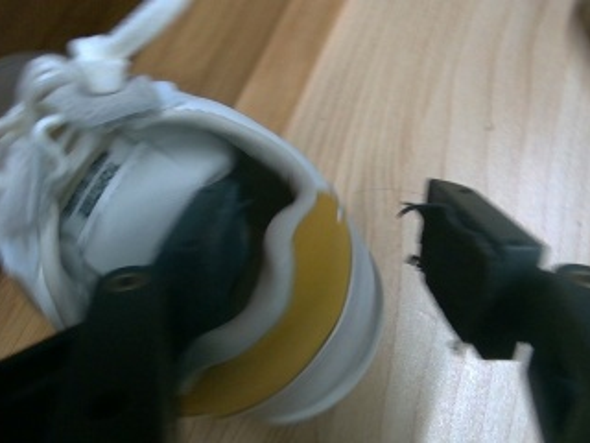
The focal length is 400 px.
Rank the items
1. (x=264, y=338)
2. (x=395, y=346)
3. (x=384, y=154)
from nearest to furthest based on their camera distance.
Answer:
(x=264, y=338) → (x=395, y=346) → (x=384, y=154)

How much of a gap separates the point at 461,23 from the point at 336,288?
0.149m

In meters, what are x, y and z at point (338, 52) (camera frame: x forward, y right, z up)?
(0.178, 0.019, 0.075)

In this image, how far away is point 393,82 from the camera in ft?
0.563

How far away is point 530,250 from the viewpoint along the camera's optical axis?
7.3 centimetres

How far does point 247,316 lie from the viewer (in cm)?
8.8

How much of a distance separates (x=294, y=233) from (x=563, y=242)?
0.375 feet

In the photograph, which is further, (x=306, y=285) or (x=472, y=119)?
(x=472, y=119)

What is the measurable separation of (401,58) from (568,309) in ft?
0.462

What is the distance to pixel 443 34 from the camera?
176 millimetres

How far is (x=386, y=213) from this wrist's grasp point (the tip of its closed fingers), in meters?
0.056

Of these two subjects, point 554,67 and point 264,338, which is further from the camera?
point 554,67

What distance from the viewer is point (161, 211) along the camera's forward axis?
0.100 meters

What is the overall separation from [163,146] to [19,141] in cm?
3.8

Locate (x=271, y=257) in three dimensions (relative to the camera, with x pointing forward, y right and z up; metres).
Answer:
(0.092, -0.005, -0.008)

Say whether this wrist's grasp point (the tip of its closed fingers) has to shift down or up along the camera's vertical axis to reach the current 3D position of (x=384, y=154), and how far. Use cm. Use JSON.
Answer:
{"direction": "up", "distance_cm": 2.3}

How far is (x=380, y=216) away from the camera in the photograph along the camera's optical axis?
15.6 centimetres

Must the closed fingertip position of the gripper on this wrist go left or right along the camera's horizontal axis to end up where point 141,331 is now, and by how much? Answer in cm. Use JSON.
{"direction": "left", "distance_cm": 3.1}

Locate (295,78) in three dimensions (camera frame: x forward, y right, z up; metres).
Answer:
(0.176, 0.001, 0.063)

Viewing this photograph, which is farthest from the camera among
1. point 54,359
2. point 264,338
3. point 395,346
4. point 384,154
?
point 384,154

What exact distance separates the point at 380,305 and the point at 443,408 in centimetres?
4.0

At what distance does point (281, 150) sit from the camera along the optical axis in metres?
0.102

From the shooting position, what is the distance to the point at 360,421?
0.136 metres

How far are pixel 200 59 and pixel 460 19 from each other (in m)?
0.119

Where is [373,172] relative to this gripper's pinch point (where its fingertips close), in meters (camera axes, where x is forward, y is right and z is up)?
(0.054, 0.024, 0.015)

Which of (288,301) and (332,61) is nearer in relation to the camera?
(288,301)

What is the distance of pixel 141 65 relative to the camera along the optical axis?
0.184 metres
